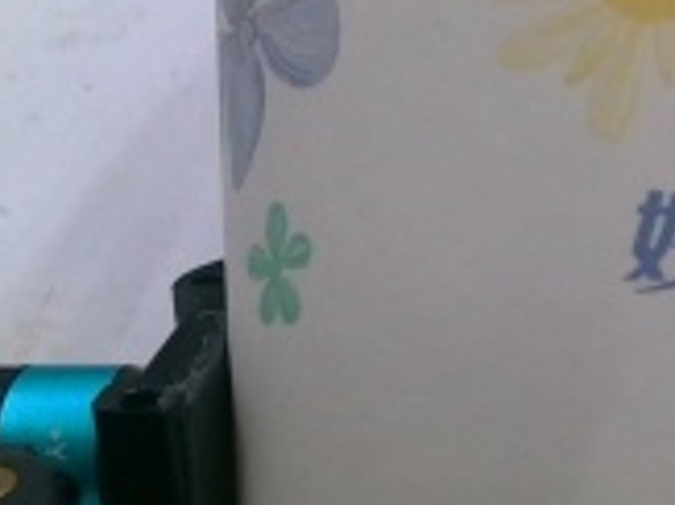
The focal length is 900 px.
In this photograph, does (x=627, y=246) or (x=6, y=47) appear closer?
(x=627, y=246)

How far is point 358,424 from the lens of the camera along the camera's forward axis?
0.227 ft

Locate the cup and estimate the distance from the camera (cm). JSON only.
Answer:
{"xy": [565, 204], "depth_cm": 6.5}

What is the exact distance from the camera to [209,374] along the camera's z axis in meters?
0.076

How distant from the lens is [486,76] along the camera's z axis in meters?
0.065

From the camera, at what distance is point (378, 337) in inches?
2.70

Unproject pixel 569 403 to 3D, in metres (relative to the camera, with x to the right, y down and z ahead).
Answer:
(0.017, 0.011, 0.064)

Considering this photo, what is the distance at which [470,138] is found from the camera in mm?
66

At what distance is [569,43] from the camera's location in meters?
0.064

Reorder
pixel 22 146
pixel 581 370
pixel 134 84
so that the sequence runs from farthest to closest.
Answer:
pixel 134 84 > pixel 22 146 > pixel 581 370

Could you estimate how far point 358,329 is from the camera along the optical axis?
7.0cm

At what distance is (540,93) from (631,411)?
24 millimetres

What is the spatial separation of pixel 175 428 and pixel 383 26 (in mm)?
34

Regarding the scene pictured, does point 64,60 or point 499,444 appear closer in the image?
point 499,444

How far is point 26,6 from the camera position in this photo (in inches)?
15.72

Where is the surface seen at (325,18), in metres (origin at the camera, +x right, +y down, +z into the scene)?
(-0.001, -0.018, 0.071)
